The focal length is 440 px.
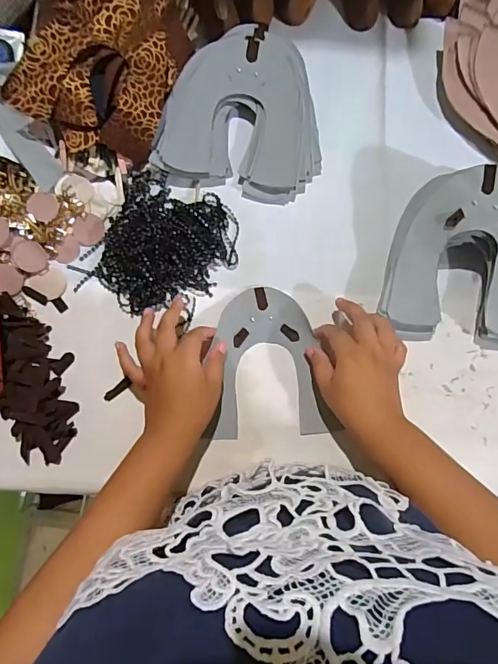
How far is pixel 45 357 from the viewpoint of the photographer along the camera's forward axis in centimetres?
48.1

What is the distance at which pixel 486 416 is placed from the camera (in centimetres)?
46.0

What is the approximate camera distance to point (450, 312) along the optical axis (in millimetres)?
489

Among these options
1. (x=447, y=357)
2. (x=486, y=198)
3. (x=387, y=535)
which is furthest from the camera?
(x=447, y=357)

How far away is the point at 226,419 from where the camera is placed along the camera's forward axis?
0.466 m

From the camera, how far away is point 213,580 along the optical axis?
0.189 meters

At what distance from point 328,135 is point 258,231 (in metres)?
0.148

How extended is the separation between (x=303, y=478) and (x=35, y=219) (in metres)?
0.406

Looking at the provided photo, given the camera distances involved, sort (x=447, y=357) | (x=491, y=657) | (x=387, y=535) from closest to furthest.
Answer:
(x=491, y=657)
(x=387, y=535)
(x=447, y=357)

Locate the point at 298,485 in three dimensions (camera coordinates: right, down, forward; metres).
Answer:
(0.033, 0.103, 0.297)

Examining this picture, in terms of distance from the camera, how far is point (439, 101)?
1.733 ft

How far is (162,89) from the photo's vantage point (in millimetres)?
477

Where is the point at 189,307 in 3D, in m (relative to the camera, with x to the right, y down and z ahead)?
(-0.066, -0.027, 0.488)

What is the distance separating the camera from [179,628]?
0.168 metres

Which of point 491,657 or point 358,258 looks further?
point 358,258

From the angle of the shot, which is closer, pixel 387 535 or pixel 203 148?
pixel 387 535

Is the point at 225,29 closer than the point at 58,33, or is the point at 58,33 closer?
the point at 58,33

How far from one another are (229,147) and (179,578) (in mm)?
475

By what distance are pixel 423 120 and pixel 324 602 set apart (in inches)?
20.97

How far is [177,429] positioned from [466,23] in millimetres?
551

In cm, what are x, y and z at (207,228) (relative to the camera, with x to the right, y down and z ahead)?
(-4.7, -11.6, 49.4)

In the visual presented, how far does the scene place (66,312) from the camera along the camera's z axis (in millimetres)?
494

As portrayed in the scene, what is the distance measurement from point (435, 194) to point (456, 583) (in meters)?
0.367
